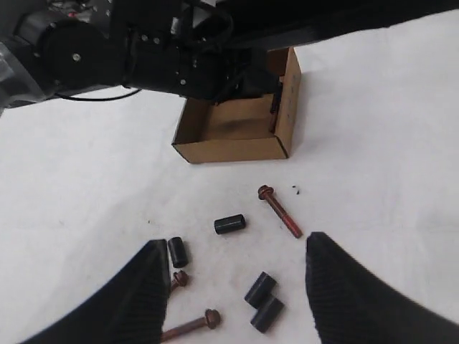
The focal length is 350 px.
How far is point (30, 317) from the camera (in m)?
0.449
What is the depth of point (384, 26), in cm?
46.4
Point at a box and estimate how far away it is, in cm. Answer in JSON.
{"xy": [234, 130], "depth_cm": 47.3}
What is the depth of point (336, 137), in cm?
40.5
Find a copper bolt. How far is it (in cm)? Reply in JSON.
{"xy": [265, 191], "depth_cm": 39.4}
